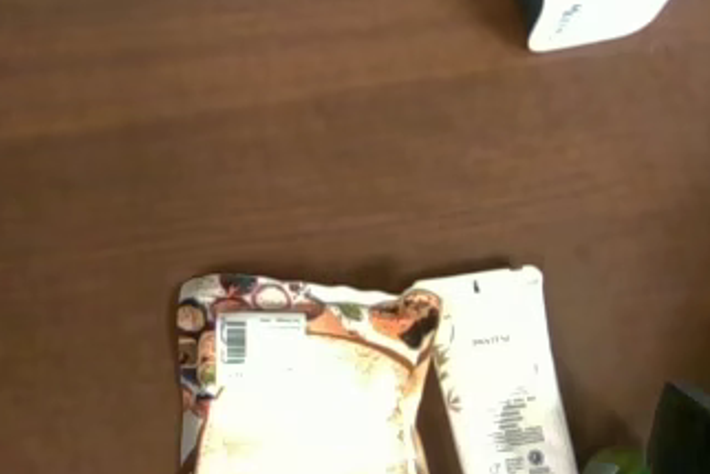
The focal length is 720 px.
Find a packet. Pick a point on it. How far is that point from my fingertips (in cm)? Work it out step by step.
Where the fingertips would meet: pixel (295, 427), depth ≈ 9.5 cm
Packet: pixel (305, 356), depth ≈ 39.4 cm
Ahead = object depth - fingertip depth = 39.4 - 9.5 = 29.9 cm
Right of the fingertips ≈ 0.3 cm
Down from the fingertips ≈ 6.6 cm
Total distance = sqrt(ahead^2 + right^2 + down^2) = sqrt(29.9^2 + 0.3^2 + 6.6^2) = 30.6 cm
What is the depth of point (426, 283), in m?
0.418
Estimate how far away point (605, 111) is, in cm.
46.9
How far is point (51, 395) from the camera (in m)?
0.401
